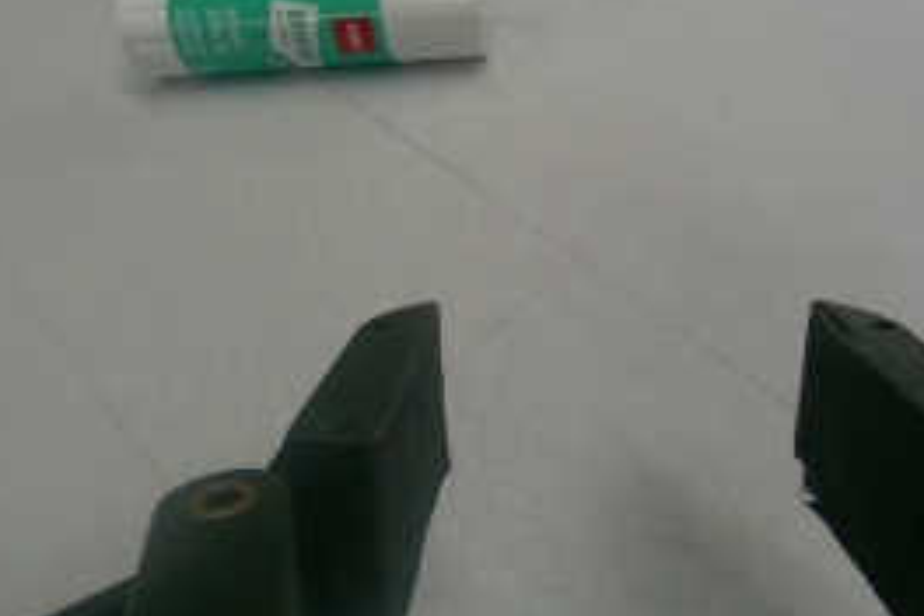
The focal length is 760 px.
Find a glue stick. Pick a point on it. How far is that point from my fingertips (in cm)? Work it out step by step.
Where the fingertips would meet: pixel (615, 362), depth ≈ 11.2 cm
Glue stick: pixel (383, 12), depth ≈ 19.7 cm
Ahead = object depth - fingertip depth = 19.7 - 11.2 = 8.5 cm
Right of the fingertips ≈ -5.3 cm
Down from the fingertips ≈ -8.6 cm
Distance = √(ahead² + right² + down²) = √(8.5² + (-5.3)² + (-8.6)²) = 13.2 cm
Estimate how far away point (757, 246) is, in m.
0.170
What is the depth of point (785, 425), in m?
0.145
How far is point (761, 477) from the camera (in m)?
0.140
